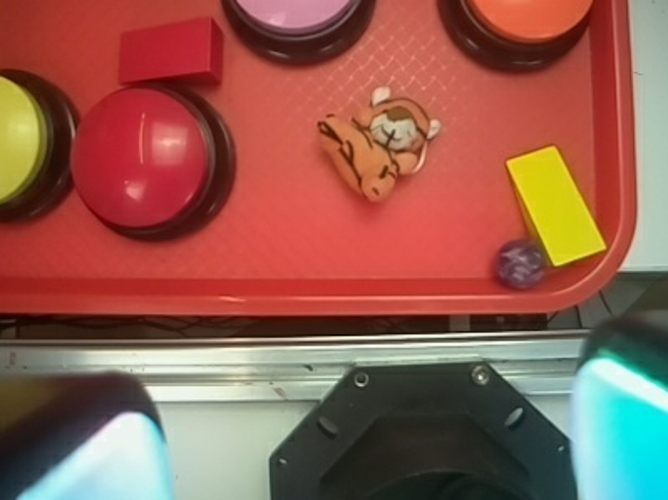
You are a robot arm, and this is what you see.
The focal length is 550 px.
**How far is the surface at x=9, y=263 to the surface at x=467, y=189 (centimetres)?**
25.6 centimetres

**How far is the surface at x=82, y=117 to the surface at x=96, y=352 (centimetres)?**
12.9 centimetres

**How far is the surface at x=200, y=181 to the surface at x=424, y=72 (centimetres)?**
13.4 centimetres

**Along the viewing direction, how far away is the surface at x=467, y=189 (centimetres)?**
29.8 centimetres

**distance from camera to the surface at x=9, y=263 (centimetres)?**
31.0 centimetres

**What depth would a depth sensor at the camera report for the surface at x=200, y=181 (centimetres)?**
27.9 centimetres

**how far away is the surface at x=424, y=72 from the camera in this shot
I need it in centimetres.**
29.8 centimetres

